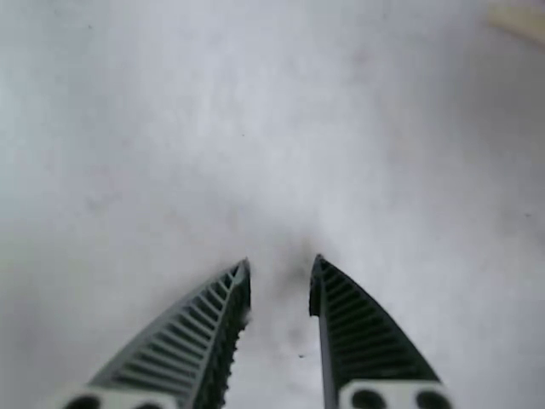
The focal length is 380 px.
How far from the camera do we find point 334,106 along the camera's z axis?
0.415 feet

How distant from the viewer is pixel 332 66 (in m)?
0.125

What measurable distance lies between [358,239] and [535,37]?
0.081 meters

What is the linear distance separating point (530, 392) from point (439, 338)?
0.115 ft

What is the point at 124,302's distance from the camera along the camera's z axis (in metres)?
0.146

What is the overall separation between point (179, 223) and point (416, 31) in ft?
0.332

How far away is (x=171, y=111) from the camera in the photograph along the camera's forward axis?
0.444 feet

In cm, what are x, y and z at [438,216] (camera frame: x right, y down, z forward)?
(5.4, 0.3, 12.5)

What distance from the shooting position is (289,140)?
130 millimetres

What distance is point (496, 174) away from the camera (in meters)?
0.121

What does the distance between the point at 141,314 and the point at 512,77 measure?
0.489ft

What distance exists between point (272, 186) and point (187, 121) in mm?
37

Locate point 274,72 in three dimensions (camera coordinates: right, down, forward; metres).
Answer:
(0.001, -0.044, 0.128)

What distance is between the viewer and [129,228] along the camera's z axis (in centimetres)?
14.3

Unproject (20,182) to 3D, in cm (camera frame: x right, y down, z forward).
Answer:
(-9.6, -0.9, 14.8)

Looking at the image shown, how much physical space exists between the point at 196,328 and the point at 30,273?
0.091 m

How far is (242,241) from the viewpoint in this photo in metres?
0.136

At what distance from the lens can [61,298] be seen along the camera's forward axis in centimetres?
15.0
